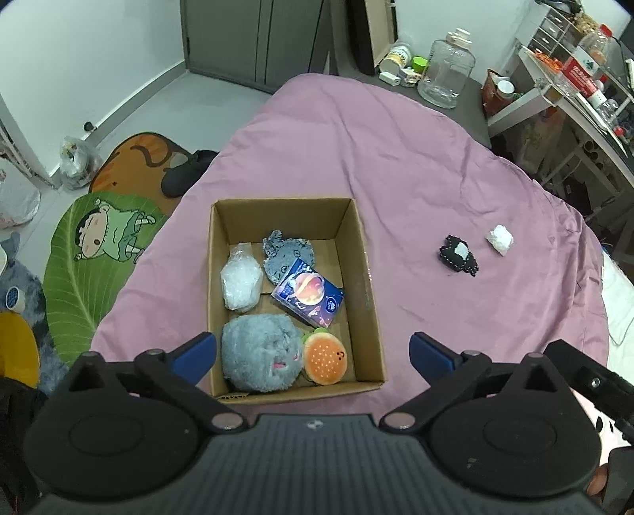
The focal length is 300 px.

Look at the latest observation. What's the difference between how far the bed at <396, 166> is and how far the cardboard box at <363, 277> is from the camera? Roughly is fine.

Around 17 centimeters deeper.

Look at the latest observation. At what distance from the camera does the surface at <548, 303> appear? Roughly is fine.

It's about 41 centimeters away.

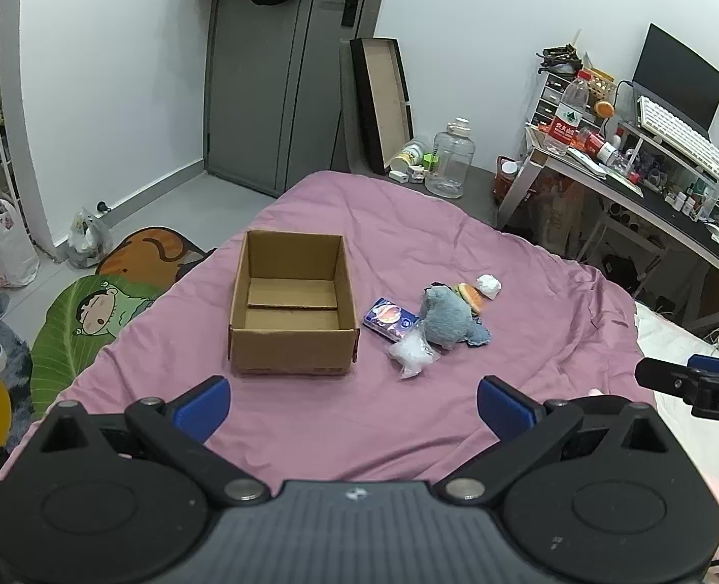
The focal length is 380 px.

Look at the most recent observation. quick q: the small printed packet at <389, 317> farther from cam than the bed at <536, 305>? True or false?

False.

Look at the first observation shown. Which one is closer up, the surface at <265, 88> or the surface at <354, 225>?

That's the surface at <354, 225>.

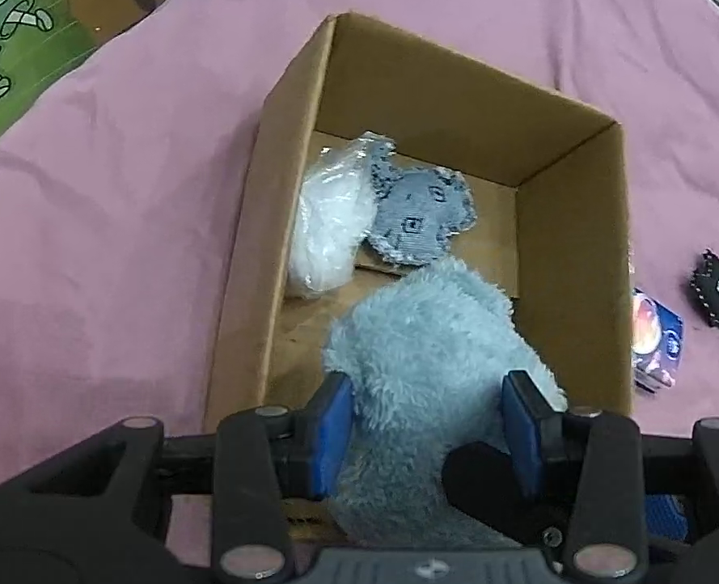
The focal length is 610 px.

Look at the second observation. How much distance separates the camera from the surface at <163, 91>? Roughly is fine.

I'd estimate 129 centimeters.

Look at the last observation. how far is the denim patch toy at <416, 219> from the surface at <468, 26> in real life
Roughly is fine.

That's roughly 17 centimeters.

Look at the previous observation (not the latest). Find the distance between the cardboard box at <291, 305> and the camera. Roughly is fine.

I'd estimate 58 centimeters.

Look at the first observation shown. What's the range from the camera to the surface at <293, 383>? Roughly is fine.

Estimated at 31 centimeters.

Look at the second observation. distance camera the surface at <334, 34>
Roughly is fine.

Roughly 119 centimeters.

